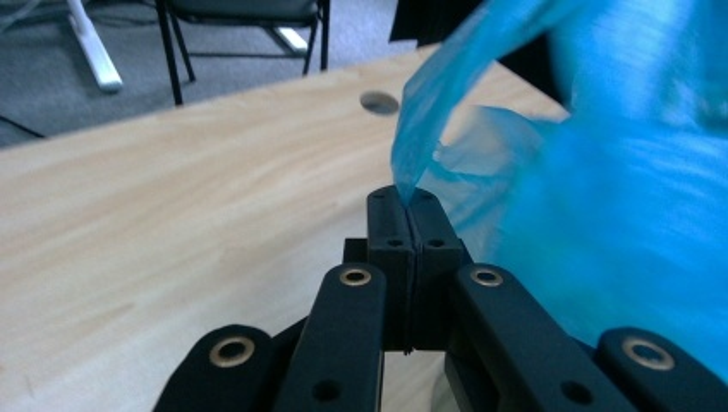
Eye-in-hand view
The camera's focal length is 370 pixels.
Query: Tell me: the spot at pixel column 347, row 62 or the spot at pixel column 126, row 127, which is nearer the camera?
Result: the spot at pixel column 126, row 127
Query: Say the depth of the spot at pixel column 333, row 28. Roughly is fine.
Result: 185 centimeters
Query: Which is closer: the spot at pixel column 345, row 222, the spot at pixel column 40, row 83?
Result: the spot at pixel column 345, row 222
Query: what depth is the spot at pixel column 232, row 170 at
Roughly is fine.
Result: 35 centimeters
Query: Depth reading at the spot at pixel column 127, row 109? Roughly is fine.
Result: 125 centimeters
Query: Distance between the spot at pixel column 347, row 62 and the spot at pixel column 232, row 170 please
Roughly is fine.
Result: 147 centimeters
